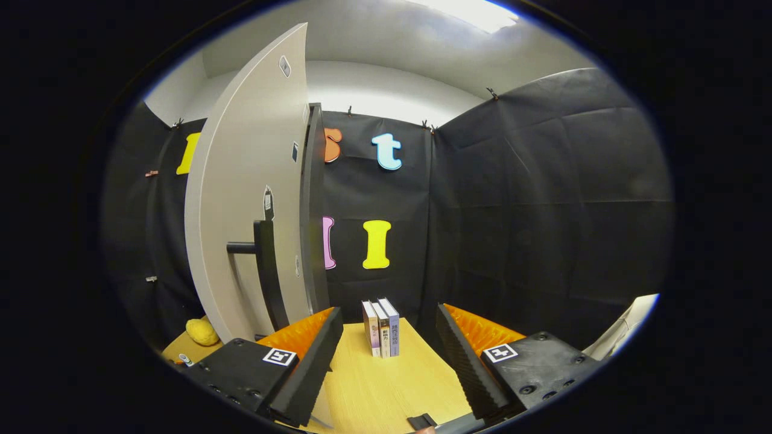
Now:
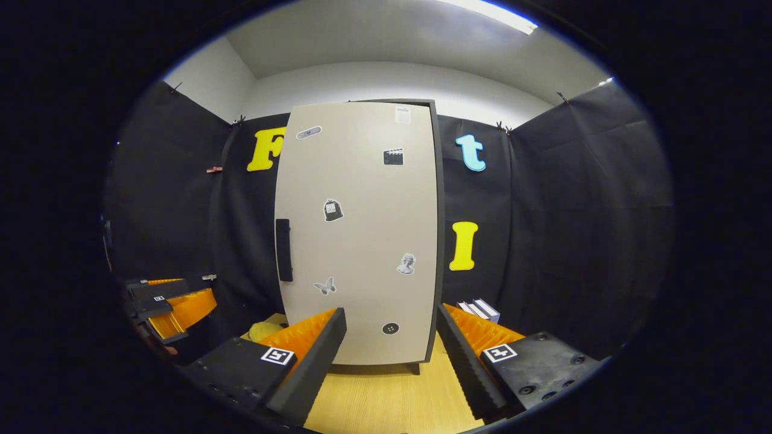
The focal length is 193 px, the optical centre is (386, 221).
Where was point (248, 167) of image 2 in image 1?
[177, 171]
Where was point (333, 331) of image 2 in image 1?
on the gripper
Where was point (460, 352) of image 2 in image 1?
on the gripper
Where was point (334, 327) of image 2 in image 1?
on the gripper
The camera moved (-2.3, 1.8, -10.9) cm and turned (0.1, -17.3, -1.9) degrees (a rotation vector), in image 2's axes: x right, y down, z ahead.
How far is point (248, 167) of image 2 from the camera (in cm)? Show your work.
Match in image 1: (177, 171)
Lens distortion: too large to triangulate
Estimated depth ≈ 80.5 cm
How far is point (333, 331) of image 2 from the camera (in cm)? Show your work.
Match in image 1: it moves with the camera, so can't triangulate
Estimated depth ≈ 11.3 cm
